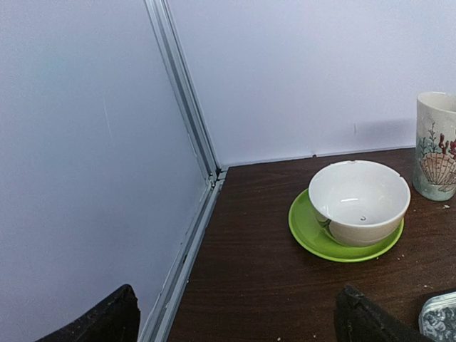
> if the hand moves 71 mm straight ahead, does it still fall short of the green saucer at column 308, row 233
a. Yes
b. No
a
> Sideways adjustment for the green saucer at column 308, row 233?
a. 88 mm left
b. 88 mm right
b
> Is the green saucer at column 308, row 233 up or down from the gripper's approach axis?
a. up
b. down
b
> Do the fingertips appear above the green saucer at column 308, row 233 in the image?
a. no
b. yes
a
